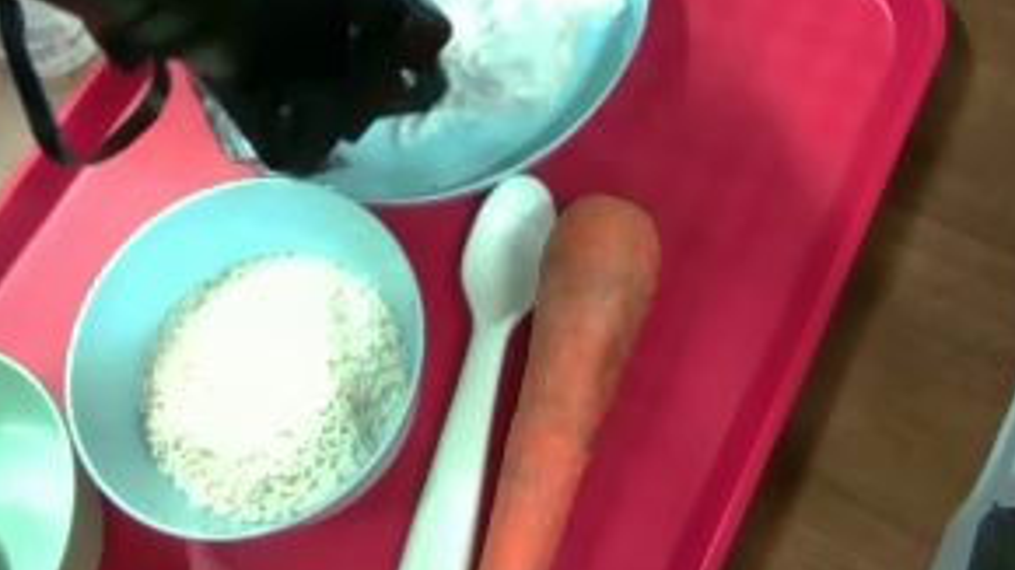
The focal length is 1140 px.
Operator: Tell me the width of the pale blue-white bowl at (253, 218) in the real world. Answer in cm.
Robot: 11.6 cm.
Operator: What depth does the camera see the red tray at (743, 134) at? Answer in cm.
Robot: 40.8 cm.
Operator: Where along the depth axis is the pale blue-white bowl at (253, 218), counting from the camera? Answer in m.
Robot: 0.396 m.
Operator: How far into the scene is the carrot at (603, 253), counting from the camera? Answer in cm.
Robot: 35.8 cm.
